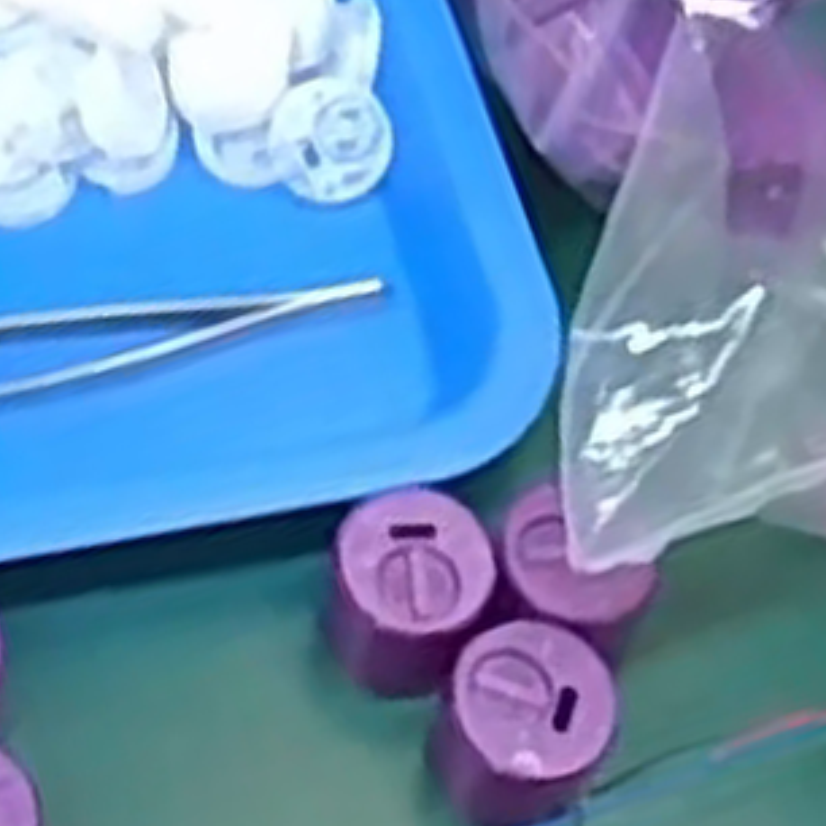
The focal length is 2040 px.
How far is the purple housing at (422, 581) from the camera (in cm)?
37.7
